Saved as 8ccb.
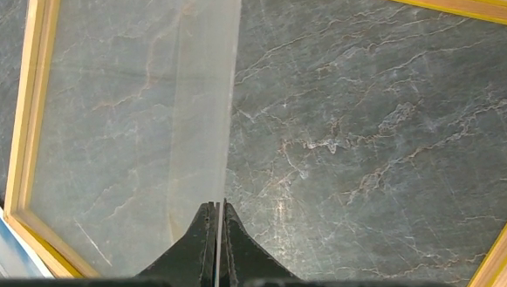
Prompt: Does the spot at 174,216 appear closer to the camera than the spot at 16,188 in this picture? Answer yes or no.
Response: Yes.

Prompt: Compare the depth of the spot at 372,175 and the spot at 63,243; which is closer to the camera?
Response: spot at 372,175

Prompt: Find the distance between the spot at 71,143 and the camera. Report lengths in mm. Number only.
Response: 366

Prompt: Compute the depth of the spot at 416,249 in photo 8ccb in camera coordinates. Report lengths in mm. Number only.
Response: 213

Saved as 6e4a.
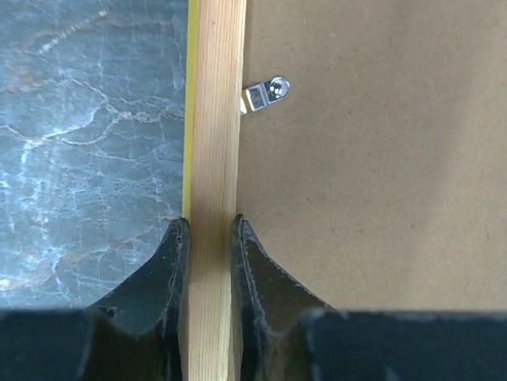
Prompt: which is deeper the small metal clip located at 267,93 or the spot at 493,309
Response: spot at 493,309

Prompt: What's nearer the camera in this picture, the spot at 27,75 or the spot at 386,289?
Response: spot at 27,75

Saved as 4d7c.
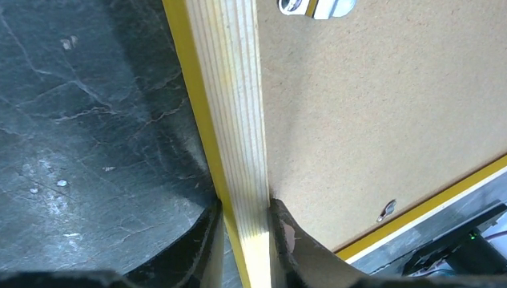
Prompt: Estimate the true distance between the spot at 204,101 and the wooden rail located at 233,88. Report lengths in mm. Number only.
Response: 9

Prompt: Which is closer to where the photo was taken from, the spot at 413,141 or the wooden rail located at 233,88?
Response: wooden rail located at 233,88

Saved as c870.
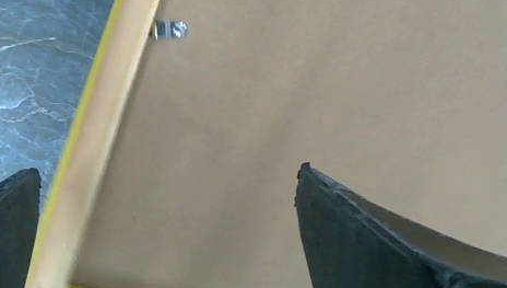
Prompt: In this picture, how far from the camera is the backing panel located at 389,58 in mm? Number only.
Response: 290

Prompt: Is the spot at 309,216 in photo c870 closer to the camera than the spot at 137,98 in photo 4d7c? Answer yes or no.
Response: No.

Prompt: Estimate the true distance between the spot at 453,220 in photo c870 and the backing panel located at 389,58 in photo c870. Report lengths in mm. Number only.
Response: 107

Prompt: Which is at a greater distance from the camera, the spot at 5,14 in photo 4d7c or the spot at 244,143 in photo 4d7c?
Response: spot at 244,143 in photo 4d7c

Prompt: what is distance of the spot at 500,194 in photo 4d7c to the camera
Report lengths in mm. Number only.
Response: 472

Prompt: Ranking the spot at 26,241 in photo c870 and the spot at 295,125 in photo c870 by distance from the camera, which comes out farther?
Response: spot at 295,125 in photo c870

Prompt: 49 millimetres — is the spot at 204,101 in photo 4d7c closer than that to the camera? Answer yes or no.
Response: No.

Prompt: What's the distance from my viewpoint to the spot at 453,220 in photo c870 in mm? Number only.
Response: 313

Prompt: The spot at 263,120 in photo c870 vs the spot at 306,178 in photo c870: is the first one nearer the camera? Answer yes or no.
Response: No.

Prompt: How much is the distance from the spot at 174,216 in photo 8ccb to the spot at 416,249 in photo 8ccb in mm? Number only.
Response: 179

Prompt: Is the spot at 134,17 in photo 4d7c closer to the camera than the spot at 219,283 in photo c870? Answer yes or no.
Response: Yes.

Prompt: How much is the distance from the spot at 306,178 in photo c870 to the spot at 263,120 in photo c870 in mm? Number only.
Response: 126

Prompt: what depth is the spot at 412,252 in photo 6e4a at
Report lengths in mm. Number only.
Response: 215

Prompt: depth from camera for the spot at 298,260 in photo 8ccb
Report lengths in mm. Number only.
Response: 248

